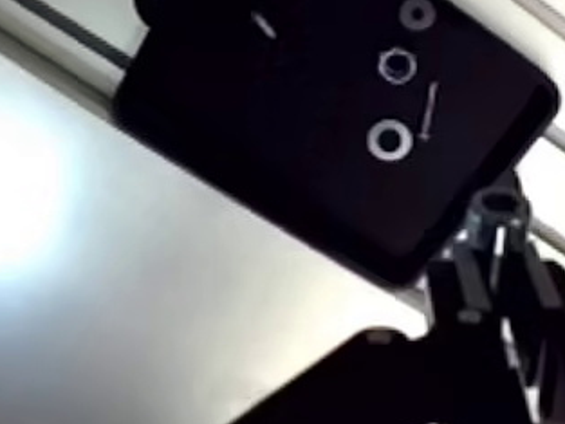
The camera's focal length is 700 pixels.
### Check which of the surface at (439, 82) and the surface at (461, 322) is farther from the camera. Return JSON.
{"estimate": "surface at (439, 82)"}

### Compare the depth of the surface at (472, 157) and the surface at (213, 372); which is closer to the camera? Return JSON.
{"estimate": "surface at (472, 157)"}

### Does the photo show a washer? Return JSON.
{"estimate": true}

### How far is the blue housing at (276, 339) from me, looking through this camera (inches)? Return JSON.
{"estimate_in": null}

### What's the camera's distance to the small screw at (262, 24) (inches)? Return JSON.
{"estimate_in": 13.6}

